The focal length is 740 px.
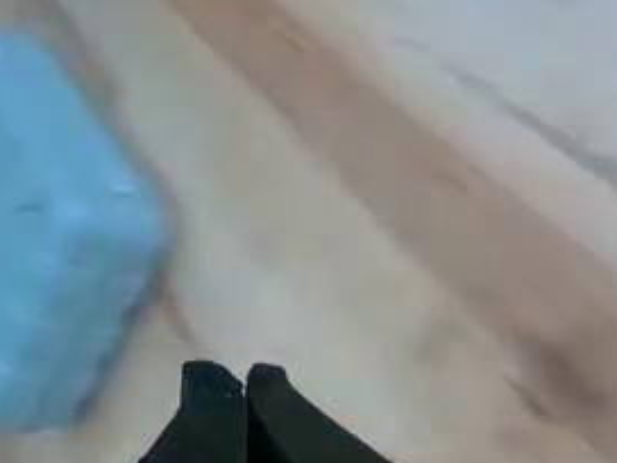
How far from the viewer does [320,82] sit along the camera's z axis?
246 mm

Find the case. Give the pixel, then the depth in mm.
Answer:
(32, 259), 262 mm

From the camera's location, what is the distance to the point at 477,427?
0.186 meters

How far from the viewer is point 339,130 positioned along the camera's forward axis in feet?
0.775

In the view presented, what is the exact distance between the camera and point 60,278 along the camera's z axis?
26.0 centimetres

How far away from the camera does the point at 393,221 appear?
21.5cm

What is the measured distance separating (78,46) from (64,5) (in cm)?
3.8

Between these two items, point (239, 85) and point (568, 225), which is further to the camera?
point (239, 85)

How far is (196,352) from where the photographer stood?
267mm

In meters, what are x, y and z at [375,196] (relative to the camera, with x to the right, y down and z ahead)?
(0.018, -0.010, 0.221)

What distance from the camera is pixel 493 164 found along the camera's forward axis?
197 mm

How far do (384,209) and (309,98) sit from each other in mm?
52

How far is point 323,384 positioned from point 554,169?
0.288 feet

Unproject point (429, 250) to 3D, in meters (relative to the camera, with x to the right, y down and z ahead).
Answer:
(0.031, 0.006, 0.205)

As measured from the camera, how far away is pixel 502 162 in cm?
19.5

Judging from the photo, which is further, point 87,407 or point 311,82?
point 87,407

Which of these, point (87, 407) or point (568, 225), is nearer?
point (568, 225)
